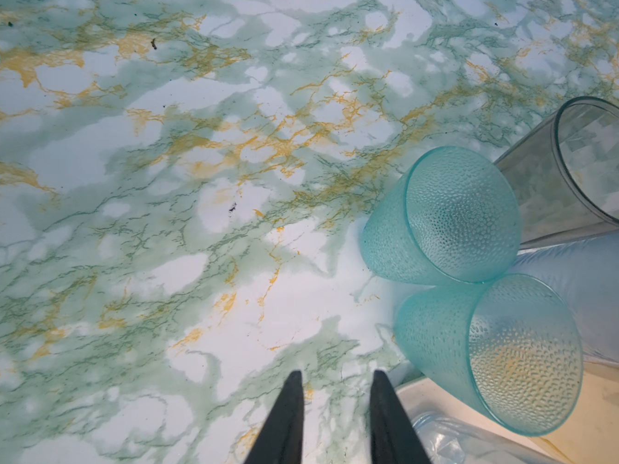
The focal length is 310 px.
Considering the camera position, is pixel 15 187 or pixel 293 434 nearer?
pixel 293 434

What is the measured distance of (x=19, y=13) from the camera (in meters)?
0.264

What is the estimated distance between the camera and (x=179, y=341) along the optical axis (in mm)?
246

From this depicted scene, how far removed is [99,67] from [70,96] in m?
0.032

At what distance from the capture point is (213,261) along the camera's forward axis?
25.9 centimetres

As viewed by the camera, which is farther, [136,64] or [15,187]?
[136,64]

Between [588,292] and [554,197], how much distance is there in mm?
59

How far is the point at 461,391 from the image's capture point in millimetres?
175

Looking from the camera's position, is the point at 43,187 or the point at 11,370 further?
the point at 43,187

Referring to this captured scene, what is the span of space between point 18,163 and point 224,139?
0.147m

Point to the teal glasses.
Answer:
[448, 211]

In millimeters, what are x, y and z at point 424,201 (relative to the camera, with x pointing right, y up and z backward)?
(67, 17, -173)

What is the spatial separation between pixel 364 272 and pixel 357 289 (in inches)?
0.63

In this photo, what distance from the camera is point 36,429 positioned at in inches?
8.82

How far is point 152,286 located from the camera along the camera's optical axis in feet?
0.816

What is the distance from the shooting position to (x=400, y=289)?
0.930 ft

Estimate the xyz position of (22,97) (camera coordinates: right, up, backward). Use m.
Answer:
(-0.221, 0.098, -0.254)

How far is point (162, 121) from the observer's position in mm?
270
